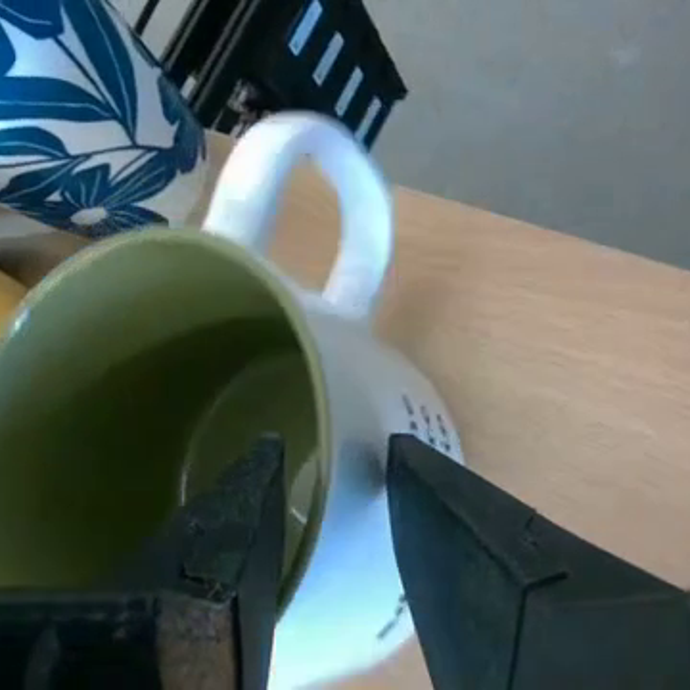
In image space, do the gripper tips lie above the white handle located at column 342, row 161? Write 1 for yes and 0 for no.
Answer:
0
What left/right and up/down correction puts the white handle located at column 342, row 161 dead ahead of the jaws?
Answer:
4 mm to the right; 48 mm up
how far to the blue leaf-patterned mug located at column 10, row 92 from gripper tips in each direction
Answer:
86 mm to the left; 65 mm up; 90 mm forward
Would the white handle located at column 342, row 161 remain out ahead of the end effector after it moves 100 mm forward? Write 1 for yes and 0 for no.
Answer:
0
